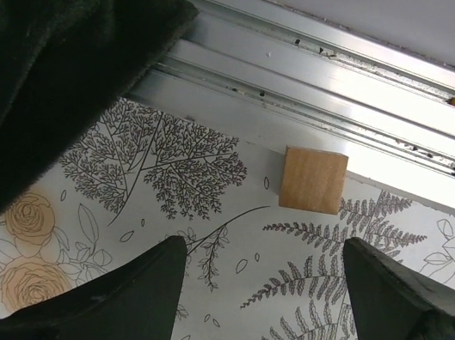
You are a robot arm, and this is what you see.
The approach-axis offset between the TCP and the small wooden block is 1.0 in.
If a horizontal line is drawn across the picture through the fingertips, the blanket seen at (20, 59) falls above it.
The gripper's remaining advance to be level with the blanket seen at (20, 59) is 2.6 in.
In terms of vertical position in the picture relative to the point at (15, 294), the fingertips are further up.
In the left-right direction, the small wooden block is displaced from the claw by 0.8 in right.
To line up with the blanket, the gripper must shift left.
